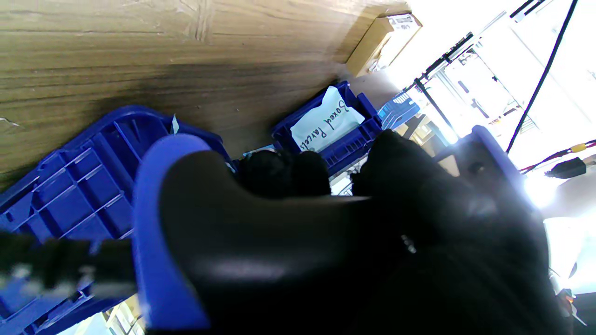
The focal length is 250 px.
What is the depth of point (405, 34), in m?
0.441
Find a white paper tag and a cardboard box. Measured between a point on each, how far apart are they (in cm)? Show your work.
White paper tag: at (332, 119), depth ≈ 50.9 cm
Cardboard box: at (392, 31), depth ≈ 40.2 cm
Offset in the image plane ≈ 14.6 cm
Depth offset = 50.9 - 40.2 = 10.7 cm
Straight-line distance = √(offset in the image plane² + depth offset²) = √(14.6² + 10.7²) = 18.1 cm
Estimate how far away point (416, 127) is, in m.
1.136
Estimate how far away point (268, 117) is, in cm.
49.3
